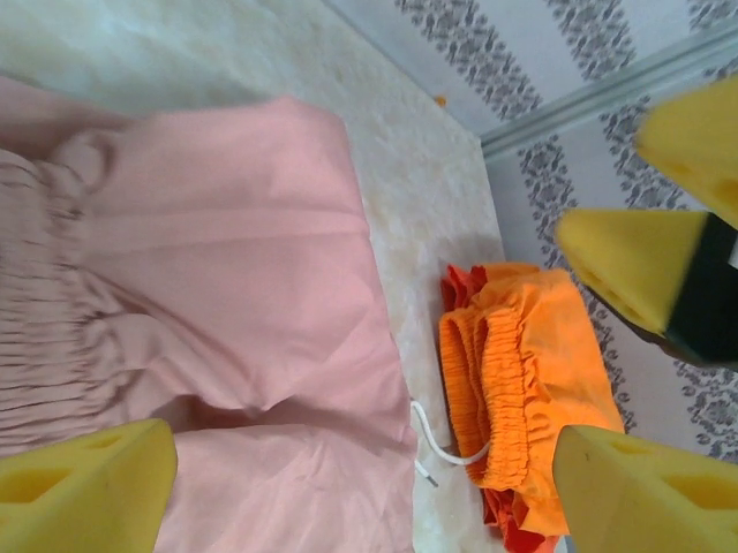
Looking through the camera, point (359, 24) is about 51.4 cm away.
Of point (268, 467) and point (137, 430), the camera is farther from point (268, 467).
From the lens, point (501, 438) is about 38.6 cm away.
